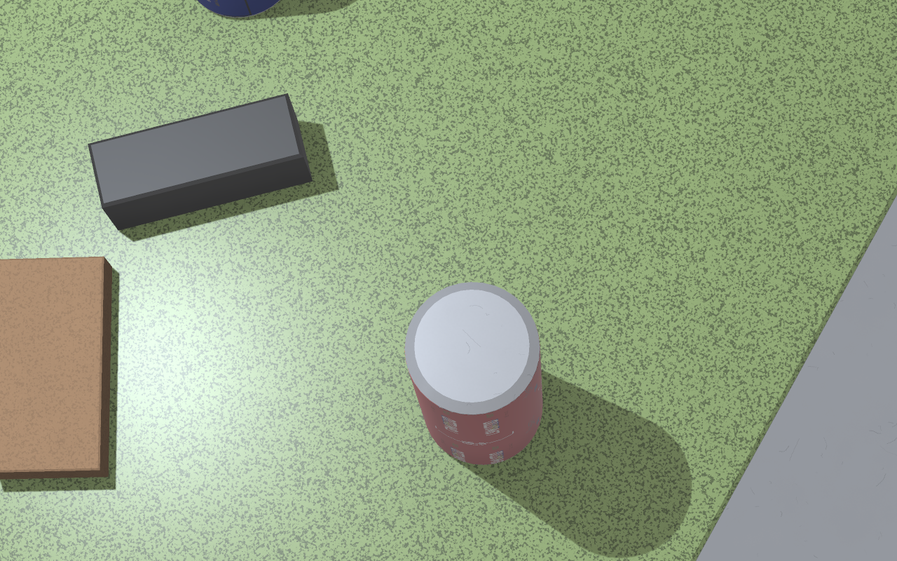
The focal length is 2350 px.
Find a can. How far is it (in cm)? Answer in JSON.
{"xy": [476, 372], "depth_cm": 91.5}
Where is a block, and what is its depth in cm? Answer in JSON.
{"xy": [200, 162], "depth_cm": 103.6}
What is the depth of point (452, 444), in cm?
100.0
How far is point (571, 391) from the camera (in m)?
1.047
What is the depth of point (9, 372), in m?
1.039
